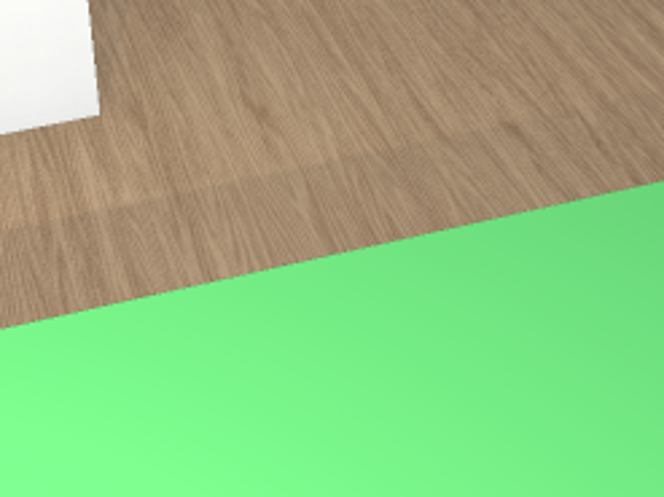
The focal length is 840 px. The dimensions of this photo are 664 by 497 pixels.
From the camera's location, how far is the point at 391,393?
400 millimetres

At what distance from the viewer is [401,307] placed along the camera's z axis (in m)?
0.431

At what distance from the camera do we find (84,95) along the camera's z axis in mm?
1375

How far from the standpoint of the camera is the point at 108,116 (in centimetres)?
142.6
